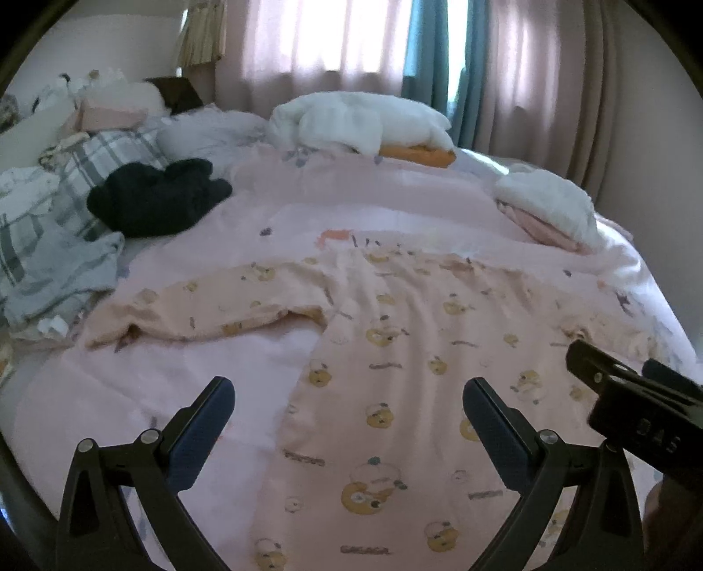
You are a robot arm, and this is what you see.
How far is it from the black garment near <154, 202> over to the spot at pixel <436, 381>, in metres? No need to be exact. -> around 0.55 m
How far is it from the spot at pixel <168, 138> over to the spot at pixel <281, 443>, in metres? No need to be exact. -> around 0.86 m
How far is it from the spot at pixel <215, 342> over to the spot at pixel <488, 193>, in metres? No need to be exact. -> around 0.62 m
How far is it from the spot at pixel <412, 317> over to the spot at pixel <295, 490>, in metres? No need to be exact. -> around 0.21 m
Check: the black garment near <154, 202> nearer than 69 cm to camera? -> yes
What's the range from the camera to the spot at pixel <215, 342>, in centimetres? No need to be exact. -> around 25 cm
